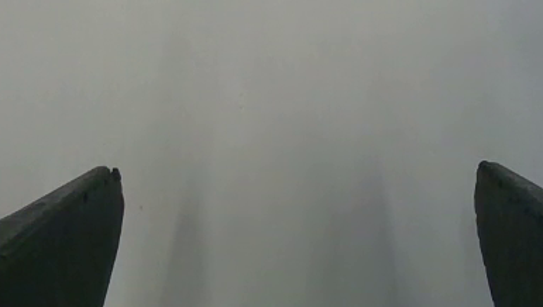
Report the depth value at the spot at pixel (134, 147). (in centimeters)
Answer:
22.0
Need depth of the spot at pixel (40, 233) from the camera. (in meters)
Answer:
0.105
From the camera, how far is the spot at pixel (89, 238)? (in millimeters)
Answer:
129
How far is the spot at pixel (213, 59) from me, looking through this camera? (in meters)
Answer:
0.232
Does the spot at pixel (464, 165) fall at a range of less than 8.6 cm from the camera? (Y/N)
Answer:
N
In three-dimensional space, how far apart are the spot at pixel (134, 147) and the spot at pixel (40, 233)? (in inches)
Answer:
4.6
